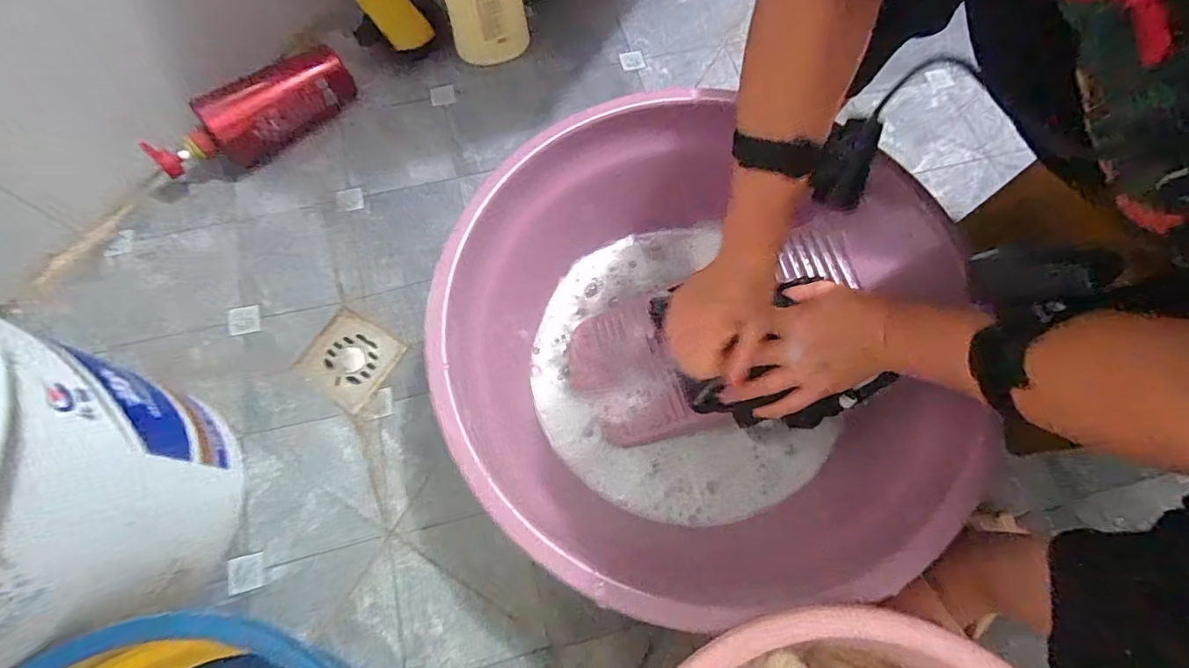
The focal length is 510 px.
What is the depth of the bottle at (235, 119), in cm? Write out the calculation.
Opposite edges: (157, 166), (348, 71)
Actual size ≈ 27.8 cm
Size in pixels = √((348 − 157)² + (166 − 71)²) = 213 px
Distance from the camera = focal length × actual size / size in pixels = 510 × 27.8 / 213 = 66.6 cm
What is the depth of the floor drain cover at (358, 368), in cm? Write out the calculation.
Opposite edges: (376, 325), (325, 395)
Actual size ≈ 10.2 cm
Size in pixels = √((376 − 325)² + (395 − 325)²) = 87 px
Distance from the camera = focal length × actual size / size in pixels = 510 × 10.2 / 87 = 59.8 cm
